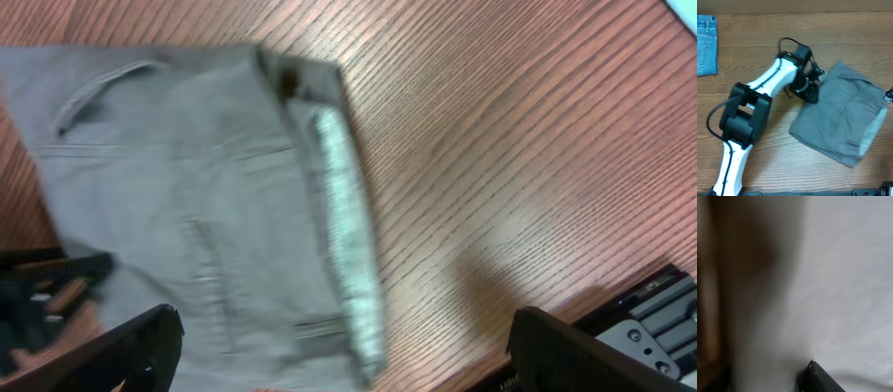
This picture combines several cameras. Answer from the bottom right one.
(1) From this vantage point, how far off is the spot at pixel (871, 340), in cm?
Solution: 13.5
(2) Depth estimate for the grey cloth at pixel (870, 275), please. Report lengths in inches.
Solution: 5.0
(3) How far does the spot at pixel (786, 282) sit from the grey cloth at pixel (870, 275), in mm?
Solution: 54
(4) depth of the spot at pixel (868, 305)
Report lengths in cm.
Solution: 13.0
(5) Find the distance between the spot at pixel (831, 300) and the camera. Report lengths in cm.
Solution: 11.7
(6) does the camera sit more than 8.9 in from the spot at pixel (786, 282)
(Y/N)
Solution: N.
